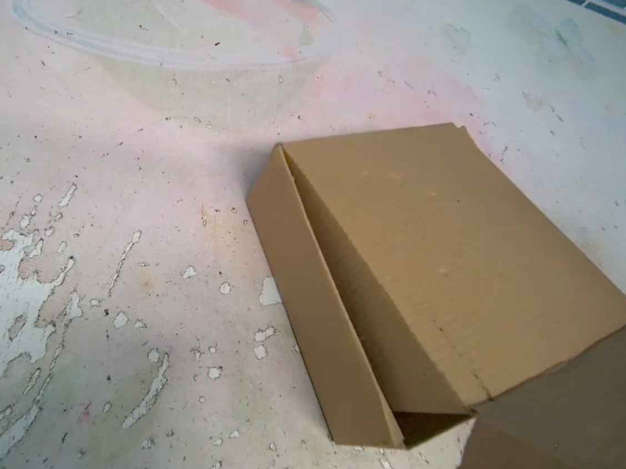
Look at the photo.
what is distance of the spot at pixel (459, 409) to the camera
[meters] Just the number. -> 0.160
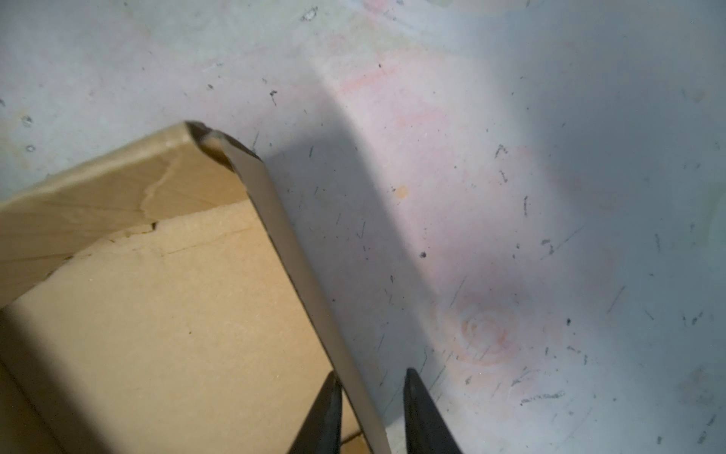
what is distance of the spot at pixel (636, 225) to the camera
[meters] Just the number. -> 0.147
